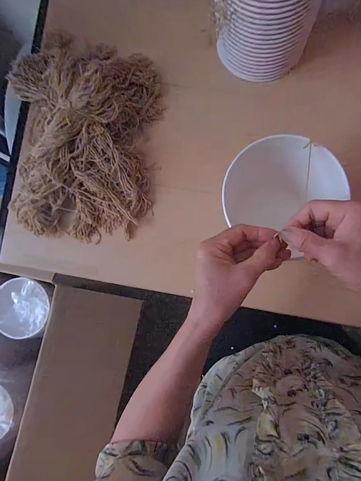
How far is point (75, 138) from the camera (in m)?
0.43
